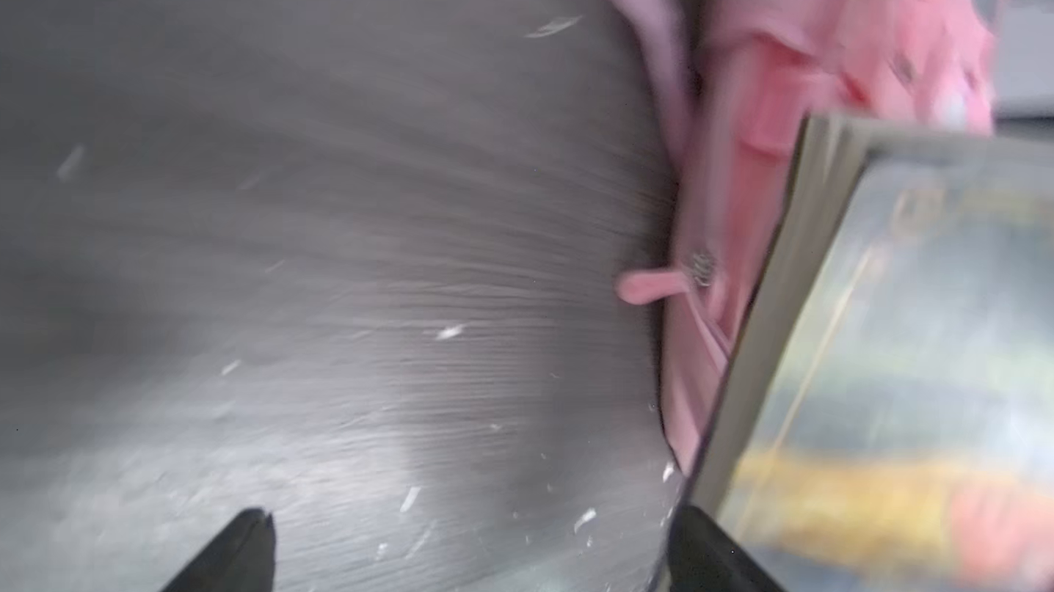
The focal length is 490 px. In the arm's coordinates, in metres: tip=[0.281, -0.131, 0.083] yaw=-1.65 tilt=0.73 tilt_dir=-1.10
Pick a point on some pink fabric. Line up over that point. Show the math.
Pink fabric: pixel (845, 22)
Spot straight below the gripper: (317, 421)
Offset right in the image ~ 0.209 m
Offset up in the image ~ 0.133 m
Image right, in the arm's axes = (cos(yaw), sin(yaw)) = (cos(-1.65), sin(-1.65)) = (-0.079, -0.997)
Image up, in the arm's axes = (-sin(yaw), cos(yaw)) = (0.997, -0.079)
Move = offset right * image right + offset up * image up = 0.209 * (-0.079, -0.997) + 0.133 * (0.997, -0.079) = (0.116, -0.219) m
New position = tip + move = (0.281, -0.131) + (0.116, -0.219) = (0.397, -0.350) m
Length of the move = sqrt(0.116**2 + (-0.219)**2) = 0.248 m
Lined up before moving (within 0.02 m)? 0.248 >= 0.02, so no
